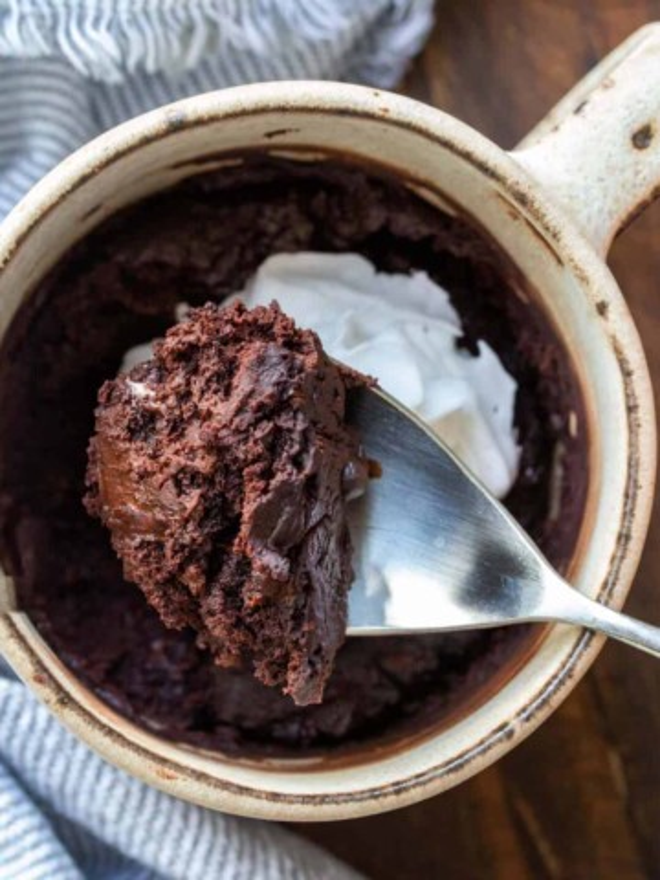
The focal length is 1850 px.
Checking: how far is the chocolate cake scoop from my camera right now?
Answer: 9.4 inches
Am I right that the chocolate cake scoop is wider than 0.85 inches? Yes or no?
Answer: yes
What distance is the white cream dollop located at (396, 349) from the camera at?
Answer: 10.7 inches
Quick question, how long is the chocolate cake scoop?
Answer: 2.1 inches
